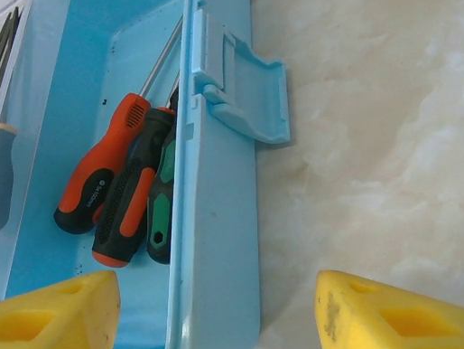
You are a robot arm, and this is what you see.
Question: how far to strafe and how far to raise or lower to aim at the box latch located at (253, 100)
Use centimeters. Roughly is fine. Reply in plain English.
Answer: Adjust 2 centimetres to the right and 1 centimetre up.

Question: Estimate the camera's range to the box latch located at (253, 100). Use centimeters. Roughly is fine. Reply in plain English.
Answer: The box latch located at (253, 100) sits about 19 centimetres away.

